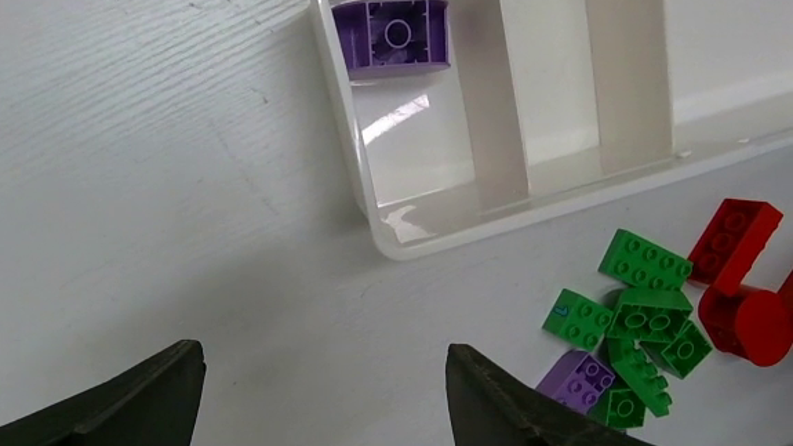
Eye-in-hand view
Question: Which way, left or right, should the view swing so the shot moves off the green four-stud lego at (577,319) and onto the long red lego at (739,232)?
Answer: Right.

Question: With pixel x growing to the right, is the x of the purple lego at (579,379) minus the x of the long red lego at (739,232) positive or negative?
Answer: Negative.

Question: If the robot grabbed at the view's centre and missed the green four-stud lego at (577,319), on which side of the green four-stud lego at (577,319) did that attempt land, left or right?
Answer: Left.

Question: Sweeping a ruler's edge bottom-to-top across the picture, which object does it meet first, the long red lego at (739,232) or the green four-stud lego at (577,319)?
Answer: The green four-stud lego.

